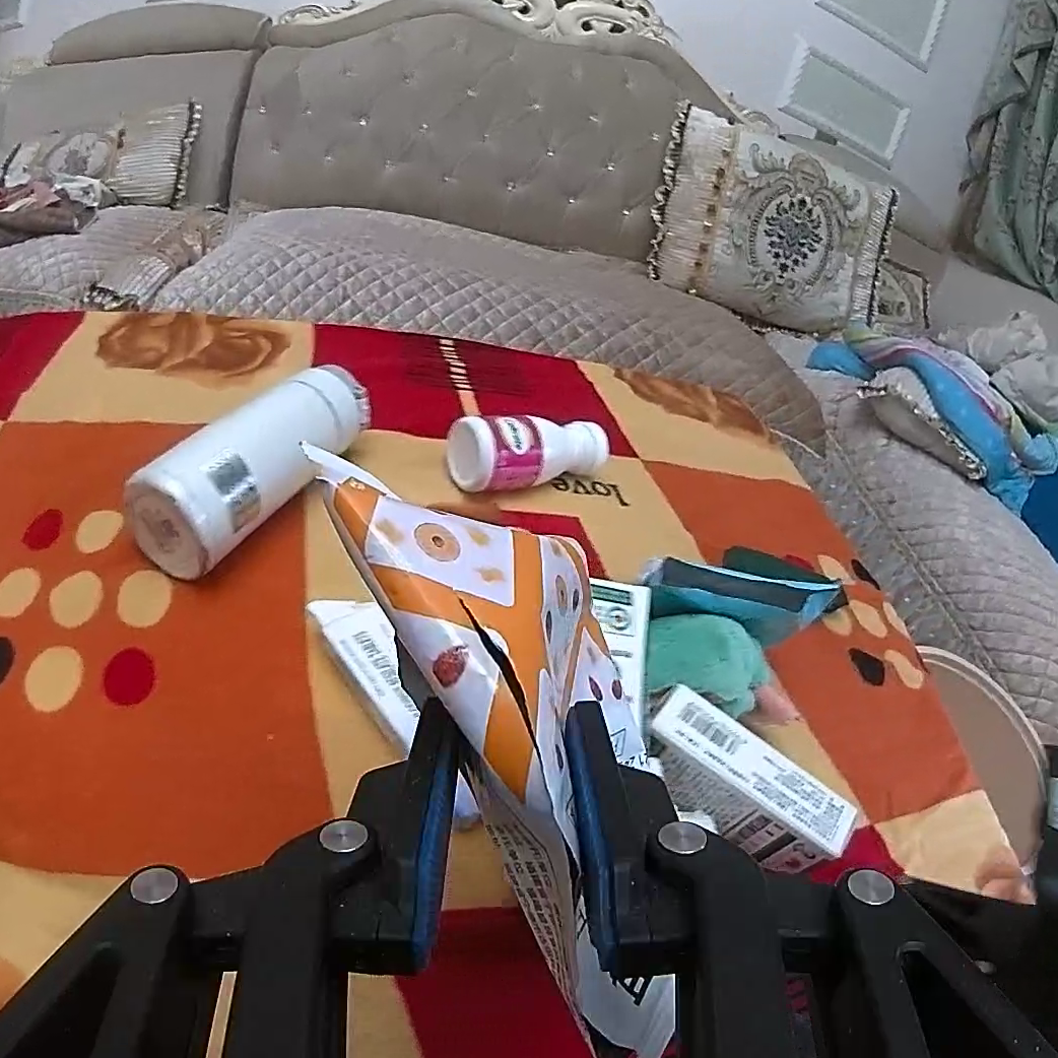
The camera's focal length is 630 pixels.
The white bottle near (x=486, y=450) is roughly 5 cm across.
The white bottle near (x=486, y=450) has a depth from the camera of 38 cm.
